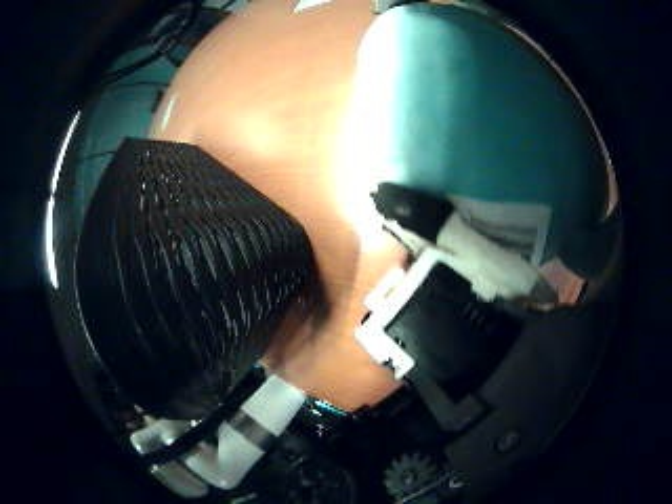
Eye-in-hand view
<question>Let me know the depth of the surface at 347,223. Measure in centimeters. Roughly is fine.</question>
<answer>12</answer>
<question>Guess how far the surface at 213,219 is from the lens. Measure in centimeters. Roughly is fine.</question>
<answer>7</answer>
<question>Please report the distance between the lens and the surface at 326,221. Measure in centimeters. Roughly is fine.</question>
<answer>12</answer>
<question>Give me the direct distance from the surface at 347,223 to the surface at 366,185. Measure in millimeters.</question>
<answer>31</answer>
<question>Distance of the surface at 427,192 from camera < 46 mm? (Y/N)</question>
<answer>N.</answer>
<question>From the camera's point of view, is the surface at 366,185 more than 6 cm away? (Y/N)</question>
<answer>Y.</answer>
